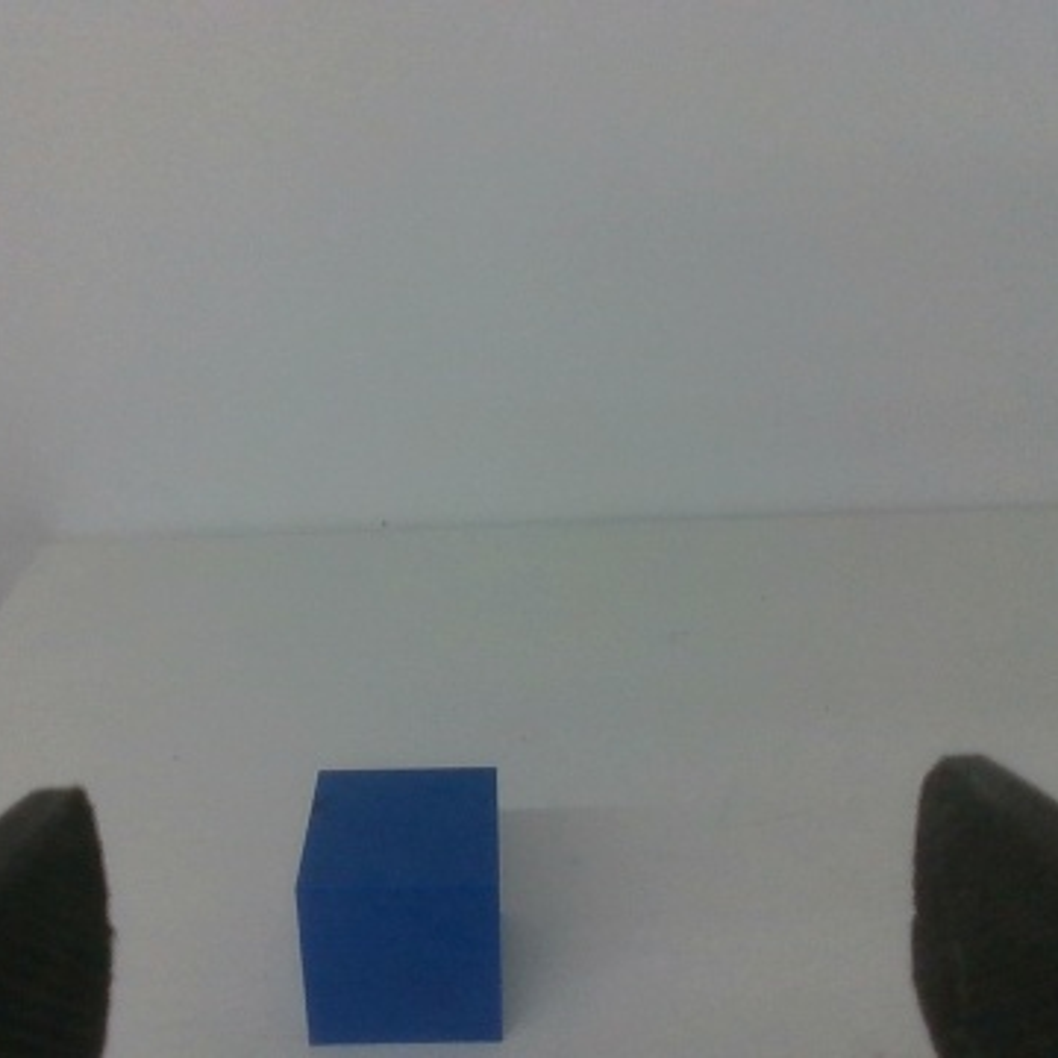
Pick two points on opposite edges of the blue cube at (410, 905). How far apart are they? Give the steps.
Actual size ≈ 4.8 cm
Endpoints: (297, 908), (497, 904)
Size in pixels = √((497 - 297)² + (908 - 904)²) = 200 px
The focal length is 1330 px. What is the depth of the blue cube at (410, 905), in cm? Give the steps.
Distance from the camera = focal length · actual size / size in pixels = 1330 · 4.8 / 200 = 31.9 cm
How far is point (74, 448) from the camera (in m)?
0.627
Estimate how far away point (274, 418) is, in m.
0.624
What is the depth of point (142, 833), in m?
0.437
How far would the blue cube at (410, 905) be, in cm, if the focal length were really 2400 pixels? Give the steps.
Distance from the camera = focal length · actual size / size in pixels = 2400 · 4.8 / 200 = 57.6 cm
